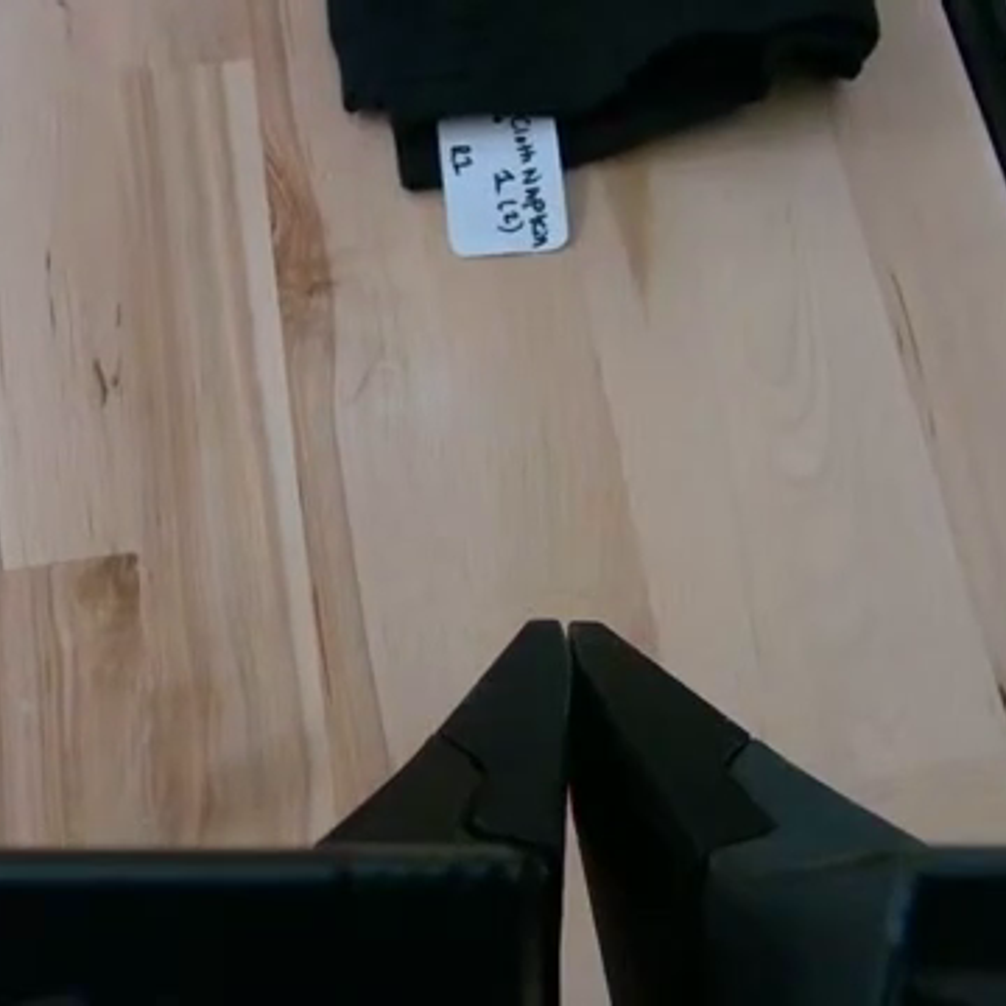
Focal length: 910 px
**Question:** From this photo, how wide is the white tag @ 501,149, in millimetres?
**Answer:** 35

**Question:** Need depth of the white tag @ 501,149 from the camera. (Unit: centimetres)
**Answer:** 26.8

